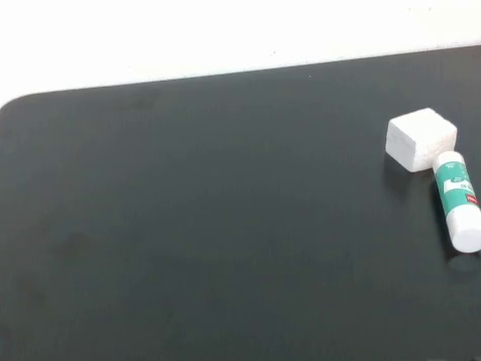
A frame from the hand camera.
In reality, the white cube is 1.7 in wide.
The estimated depth of the white cube from the camera is 17.0 in.
